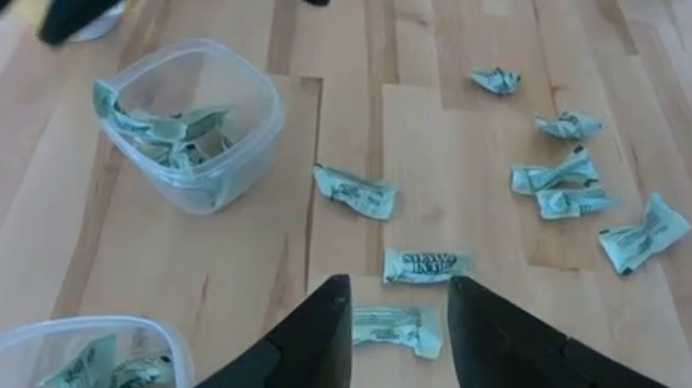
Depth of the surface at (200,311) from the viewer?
25.7 cm from the camera.
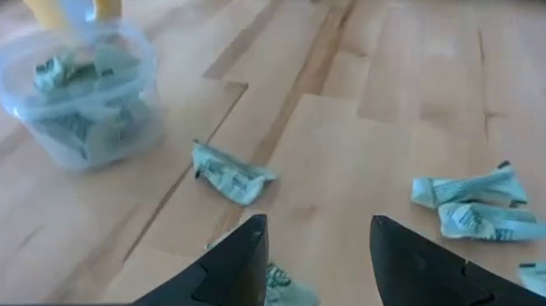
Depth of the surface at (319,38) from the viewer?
34.7 cm from the camera.
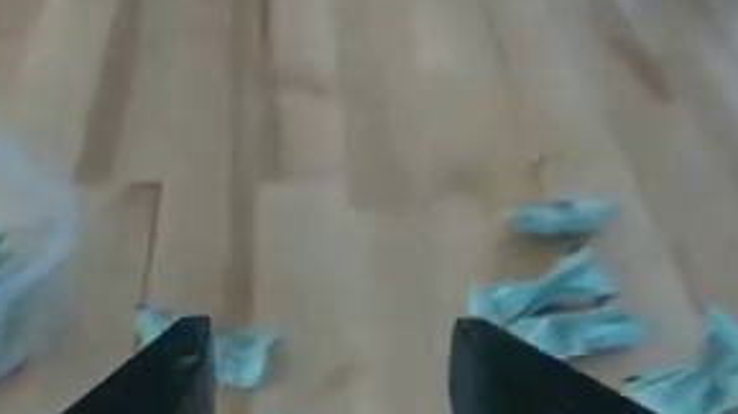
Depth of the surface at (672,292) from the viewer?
35.5 cm from the camera.
